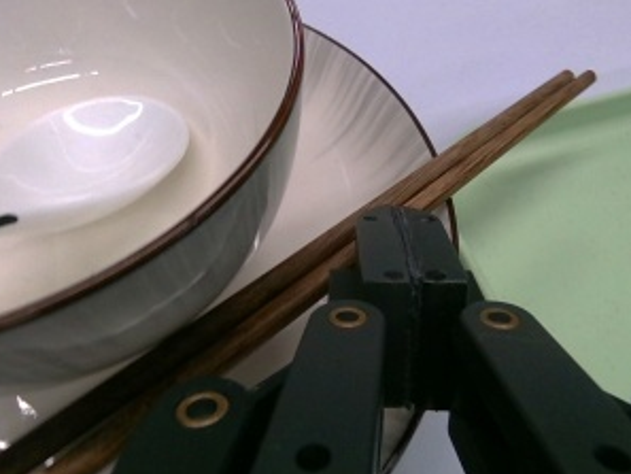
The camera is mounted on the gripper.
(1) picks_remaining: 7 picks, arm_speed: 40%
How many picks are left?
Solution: 7 picks
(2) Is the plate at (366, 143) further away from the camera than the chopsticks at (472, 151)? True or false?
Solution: true
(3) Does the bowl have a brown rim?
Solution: Yes, the bowl's rim is brown.
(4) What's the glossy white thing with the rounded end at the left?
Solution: It's a spoon.
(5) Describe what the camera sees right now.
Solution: A black gripper is over a pair of brown wooden chopsticks lying across a white dark-rimmed plate, next to a bowl with a white spoon in it and a light green flat item on the right.
